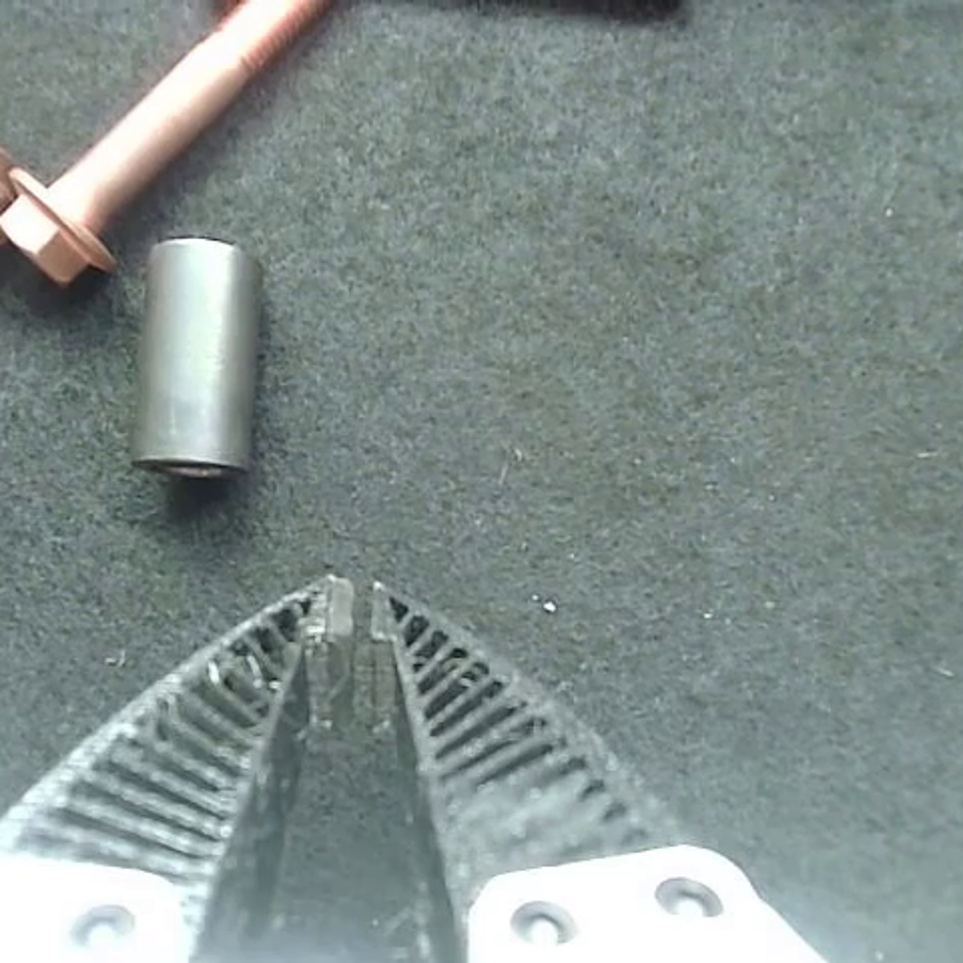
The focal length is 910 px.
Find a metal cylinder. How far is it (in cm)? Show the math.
Position in the image: (197, 356)
Endpoints: (190, 474), (206, 240)
Size in pixels = sqrt((206 - 190)^2 + (474 - 240)^2) = 235 px
Actual size: about 3.7 cm
Depth = focal length * actual size / size in pixels = 910 * 3.7 / 235 = 14.3 cm
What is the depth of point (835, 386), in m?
0.137
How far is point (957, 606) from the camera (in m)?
0.129
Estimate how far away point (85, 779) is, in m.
0.090
